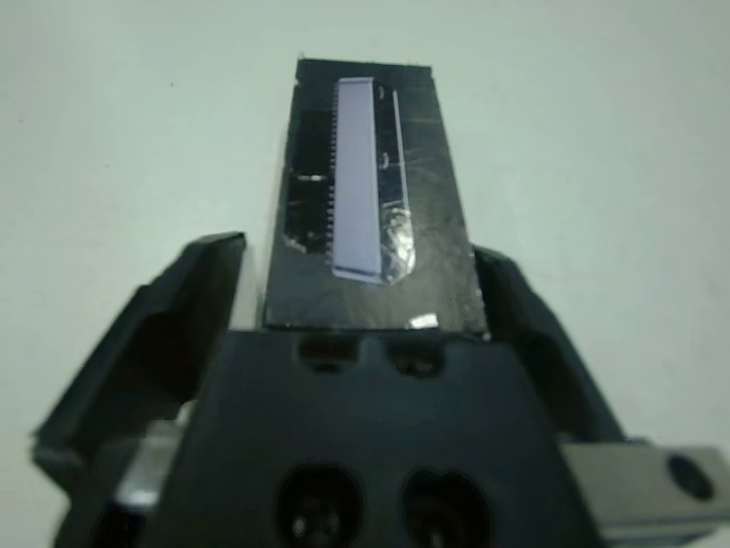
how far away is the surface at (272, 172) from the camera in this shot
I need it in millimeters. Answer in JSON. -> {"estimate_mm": 134}
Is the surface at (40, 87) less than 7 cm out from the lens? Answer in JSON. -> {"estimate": false}
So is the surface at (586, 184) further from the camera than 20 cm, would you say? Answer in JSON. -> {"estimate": false}
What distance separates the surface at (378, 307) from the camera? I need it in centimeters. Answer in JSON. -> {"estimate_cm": 7.7}
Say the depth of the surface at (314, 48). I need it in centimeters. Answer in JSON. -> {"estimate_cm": 18.0}
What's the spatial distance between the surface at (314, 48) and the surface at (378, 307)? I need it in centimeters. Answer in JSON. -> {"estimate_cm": 16.7}
